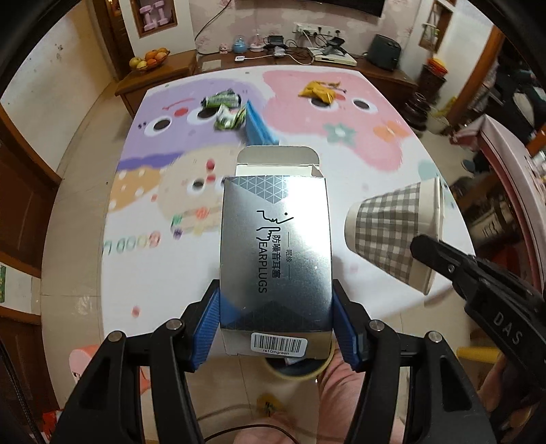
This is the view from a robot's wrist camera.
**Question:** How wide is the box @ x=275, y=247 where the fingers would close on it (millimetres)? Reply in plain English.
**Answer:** About 55 mm, judging by the image.

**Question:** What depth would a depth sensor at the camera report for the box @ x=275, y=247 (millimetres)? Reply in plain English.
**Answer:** I'd estimate 102 mm.

